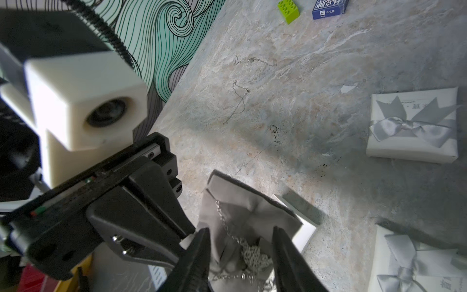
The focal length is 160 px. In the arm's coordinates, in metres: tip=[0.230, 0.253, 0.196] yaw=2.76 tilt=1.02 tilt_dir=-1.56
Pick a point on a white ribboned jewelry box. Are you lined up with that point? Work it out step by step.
White ribboned jewelry box: pixel (402, 146)
Spot straight below the gripper: (249, 237)
Gap right in the picture ~ 0.129 m
Gap up in the picture ~ 0.090 m
Picture right, in the arm's axes = (cos(yaw), sin(yaw)) = (cos(2.76), sin(2.76)) = (-0.928, 0.372)
Picture up, in the arm's axes = (-sin(yaw), cos(yaw)) = (-0.372, -0.928)
Move = gap right * picture right + gap up * picture up = 0.129 * (-0.928, 0.372) + 0.090 * (-0.372, -0.928) = (-0.153, -0.036) m
Goal = tip + move = (0.230, 0.253) + (-0.153, -0.036) = (0.077, 0.217) m
Distance to move = sqrt((-0.153)**2 + (-0.036)**2) = 0.157 m
Lined up (within 0.02 m)? 0.157 >= 0.02, so no
